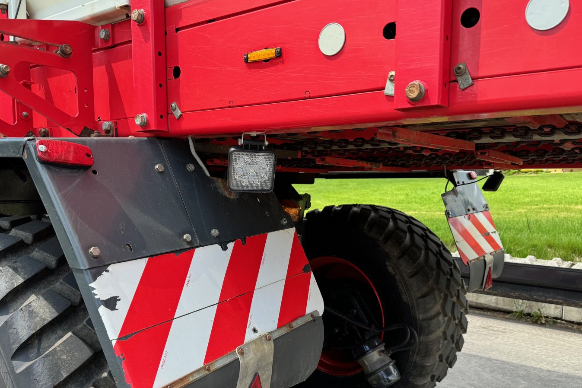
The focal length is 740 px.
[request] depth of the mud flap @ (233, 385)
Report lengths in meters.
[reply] About 1.886 meters from the camera.
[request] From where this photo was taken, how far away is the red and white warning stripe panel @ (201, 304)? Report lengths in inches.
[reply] Roughly 73.9 inches from the viewpoint.
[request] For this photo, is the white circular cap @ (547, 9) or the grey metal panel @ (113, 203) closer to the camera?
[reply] Should be the white circular cap.
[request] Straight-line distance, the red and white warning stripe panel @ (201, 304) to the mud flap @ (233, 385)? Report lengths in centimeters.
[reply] Around 22.1 centimeters.
